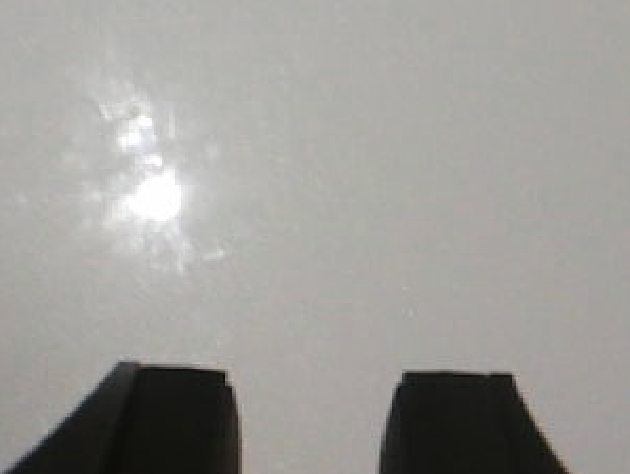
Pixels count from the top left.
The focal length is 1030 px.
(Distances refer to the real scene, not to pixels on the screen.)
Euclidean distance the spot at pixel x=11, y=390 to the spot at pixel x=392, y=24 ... 23.2 cm.
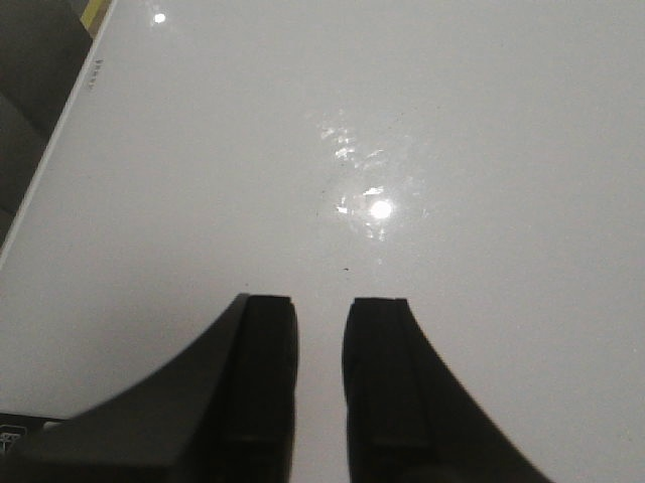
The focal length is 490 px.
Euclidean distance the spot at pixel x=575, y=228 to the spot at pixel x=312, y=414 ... 21.9 cm.
